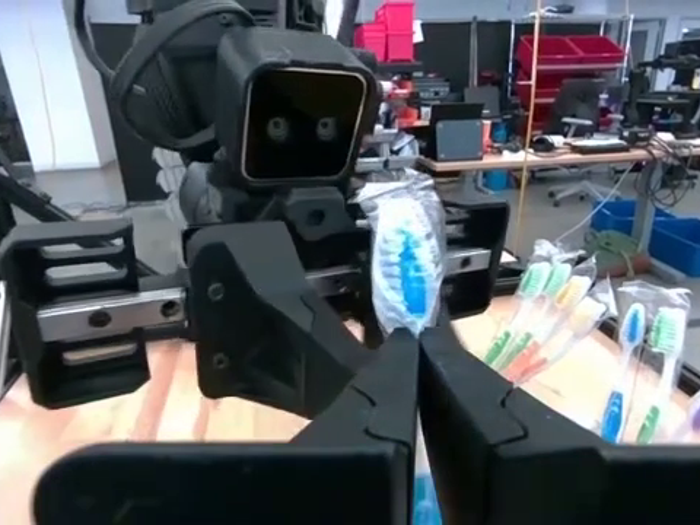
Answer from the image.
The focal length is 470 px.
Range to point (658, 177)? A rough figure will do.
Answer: 2.70 metres.
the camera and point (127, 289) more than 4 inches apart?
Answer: Yes.
